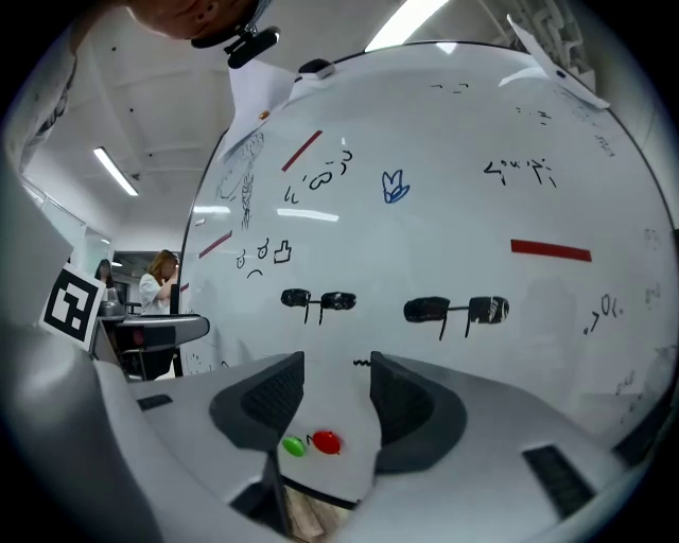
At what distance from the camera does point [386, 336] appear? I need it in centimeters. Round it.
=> The depth is 12 cm.
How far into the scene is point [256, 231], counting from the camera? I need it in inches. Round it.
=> Estimated at 8 in.
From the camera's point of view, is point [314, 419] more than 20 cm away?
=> Nope
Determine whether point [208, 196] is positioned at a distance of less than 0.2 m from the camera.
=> Nope
